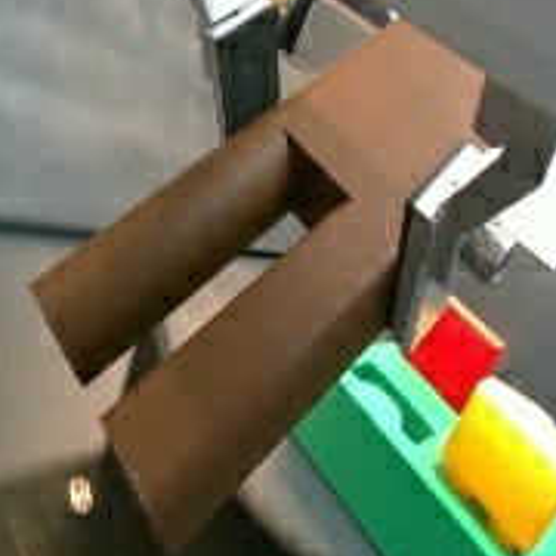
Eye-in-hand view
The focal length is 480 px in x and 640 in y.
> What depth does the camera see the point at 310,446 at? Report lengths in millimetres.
Approximately 324 mm
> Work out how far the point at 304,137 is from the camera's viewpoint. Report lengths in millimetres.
Approximately 147 mm
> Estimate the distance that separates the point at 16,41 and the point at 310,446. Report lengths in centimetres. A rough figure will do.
Approximately 30 cm
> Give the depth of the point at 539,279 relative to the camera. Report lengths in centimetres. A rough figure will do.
Approximately 52 cm
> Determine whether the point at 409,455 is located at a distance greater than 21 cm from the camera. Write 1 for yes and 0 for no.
1
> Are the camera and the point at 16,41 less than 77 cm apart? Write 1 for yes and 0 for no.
1
